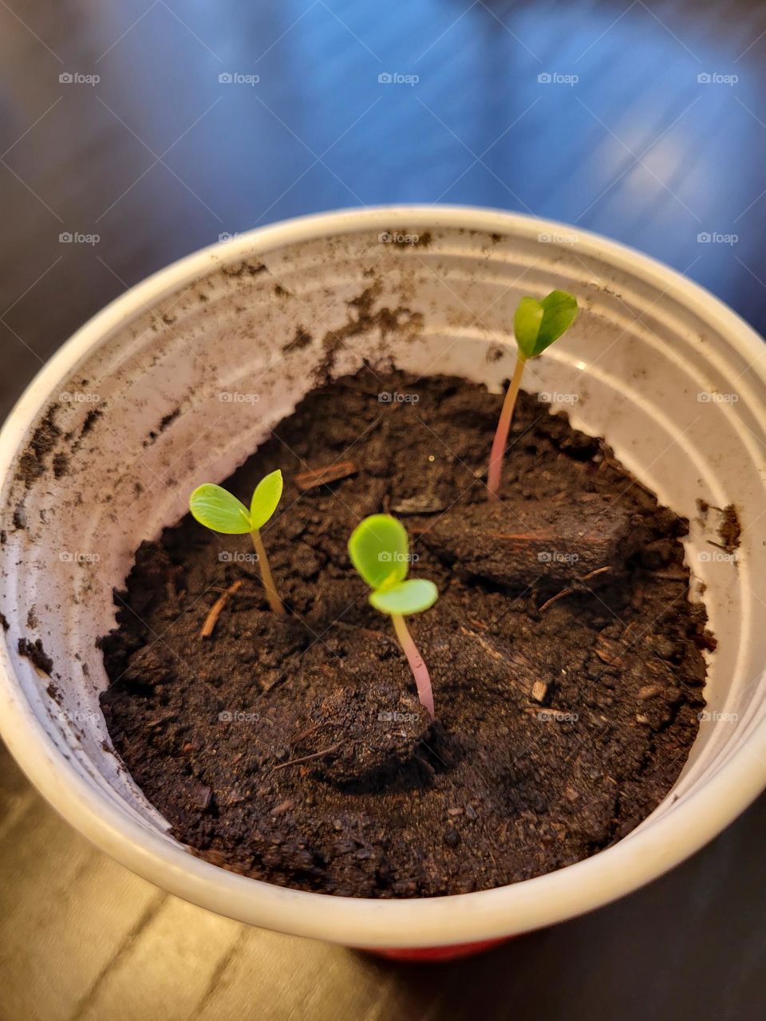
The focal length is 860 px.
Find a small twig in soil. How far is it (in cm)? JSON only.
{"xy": [571, 589], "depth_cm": 13.0}
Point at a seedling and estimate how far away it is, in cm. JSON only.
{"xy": [530, 346], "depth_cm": 12.1}
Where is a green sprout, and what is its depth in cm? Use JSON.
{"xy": [393, 587], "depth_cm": 10.0}
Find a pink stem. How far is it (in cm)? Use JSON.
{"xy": [503, 427], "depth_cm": 13.3}
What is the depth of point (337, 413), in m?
0.147
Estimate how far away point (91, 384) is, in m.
0.126
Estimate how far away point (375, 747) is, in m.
0.114
